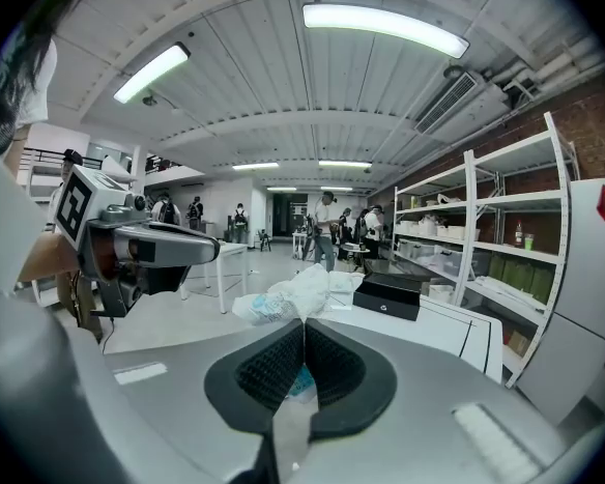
Input: Is the gap between the camera and the spot at (349, 186) smaller than 7.6 ft?
Output: No.
Input: The spot at (383, 123) and the spot at (330, 135): which is further from the camera? Use a full sentence.
Output: When the spot at (383, 123) and the spot at (330, 135) are compared by camera distance, the farther is the spot at (330, 135).
Input: Need depth of the spot at (438, 197) from the camera. I need it in feet. Use a full sentence.
Output: The distance between the lens and the spot at (438, 197) is 5.9 ft.
Input: Which is farther out, the spot at (318, 220) or the spot at (277, 263)? Use a full sentence.
Output: Between the spot at (277, 263) and the spot at (318, 220), the one that lies farther from the camera is the spot at (277, 263).
Input: Has the spot at (278, 273) got more than 14 ft of space between it and the camera?
Output: No.
